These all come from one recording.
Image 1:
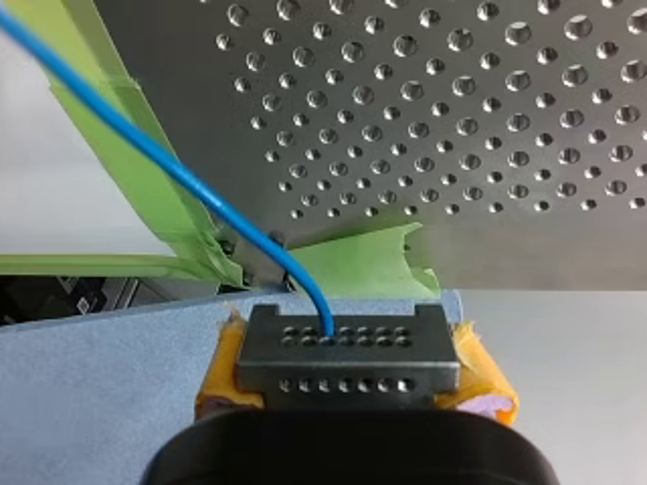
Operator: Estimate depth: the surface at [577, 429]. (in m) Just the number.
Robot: 0.481
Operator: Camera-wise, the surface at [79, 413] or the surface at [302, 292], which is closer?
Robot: surface at [302, 292]
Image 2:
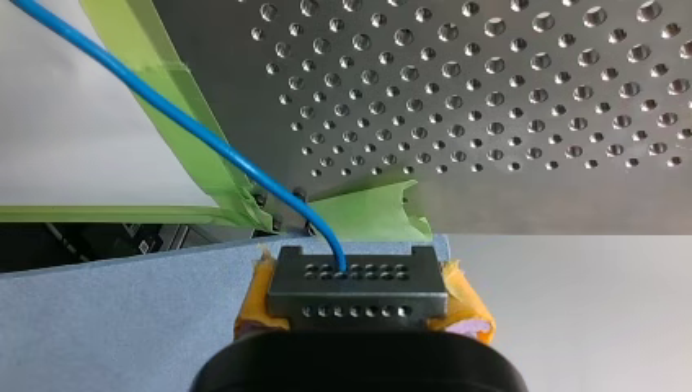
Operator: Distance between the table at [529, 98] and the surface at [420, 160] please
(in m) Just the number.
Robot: 0.073
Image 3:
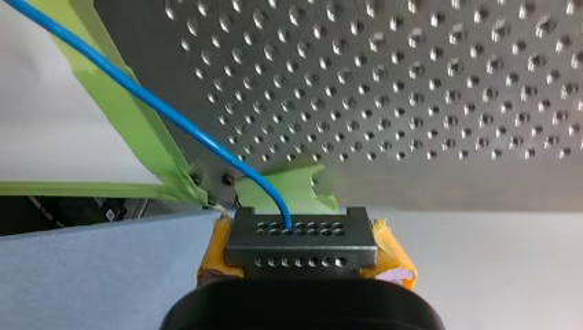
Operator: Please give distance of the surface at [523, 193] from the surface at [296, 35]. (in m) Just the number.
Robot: 0.200
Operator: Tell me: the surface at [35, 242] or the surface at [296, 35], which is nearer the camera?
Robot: surface at [296, 35]
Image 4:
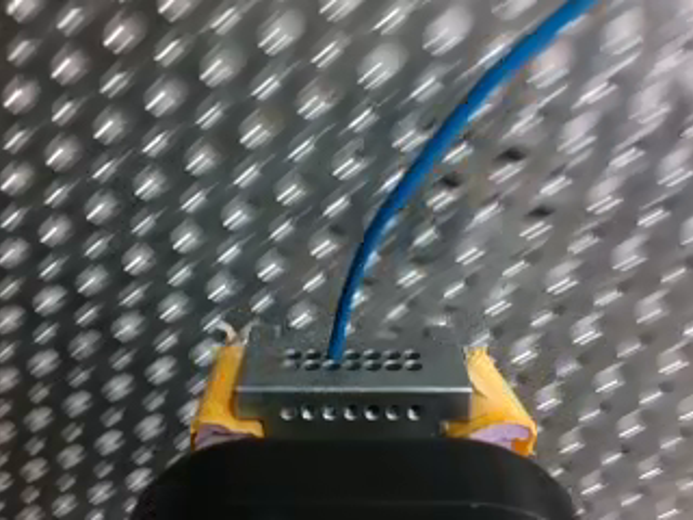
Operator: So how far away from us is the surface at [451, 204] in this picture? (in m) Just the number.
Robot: 0.192
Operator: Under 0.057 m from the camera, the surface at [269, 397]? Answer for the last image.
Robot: no
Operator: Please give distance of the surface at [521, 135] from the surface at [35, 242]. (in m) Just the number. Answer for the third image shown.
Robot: 0.443
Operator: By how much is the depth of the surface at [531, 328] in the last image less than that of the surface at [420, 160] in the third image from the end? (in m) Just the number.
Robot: 0.088
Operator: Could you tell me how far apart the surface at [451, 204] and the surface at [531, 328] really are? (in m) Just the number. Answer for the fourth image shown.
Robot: 0.048
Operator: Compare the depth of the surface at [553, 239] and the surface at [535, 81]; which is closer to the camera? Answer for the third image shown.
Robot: surface at [535, 81]
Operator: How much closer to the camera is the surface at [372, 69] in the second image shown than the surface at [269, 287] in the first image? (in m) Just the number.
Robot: 0.132
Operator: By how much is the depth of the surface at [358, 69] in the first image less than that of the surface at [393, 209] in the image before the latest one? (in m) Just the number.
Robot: 0.102
